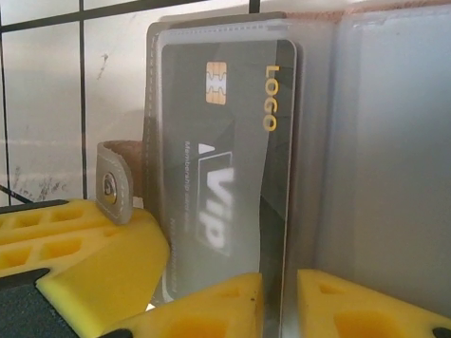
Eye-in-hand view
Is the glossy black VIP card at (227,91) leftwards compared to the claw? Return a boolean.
True
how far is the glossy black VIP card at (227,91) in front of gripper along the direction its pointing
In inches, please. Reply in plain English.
The forward offset of the glossy black VIP card at (227,91) from the gripper's fingertips along the approach axis is 1.0in.
